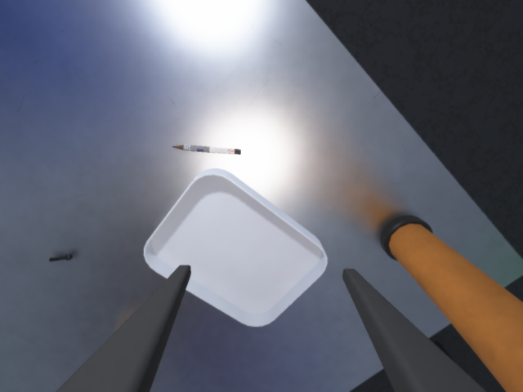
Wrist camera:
- closer to viewer pixel (512, 56) vs the pencil at (209, 149): pencil at (209, 149)
- measured depth of the tray at (236, 248) (centimetres): 49
- the bolt at (62, 257) depth value (centimetres): 48
- extra depth of pixel (394, 80) over pixel (311, 378) (centimetres): 36
- nearer of pixel (483, 255) and pixel (431, 84): pixel (483, 255)
- which farther pixel (490, 13) vs pixel (6, 188): pixel (490, 13)
- straight-line distance the pencil at (209, 149) to pixel (311, 378) (centimetres): 59
- the bolt at (62, 257) ↔ pixel (512, 56) distance (centimetres): 154
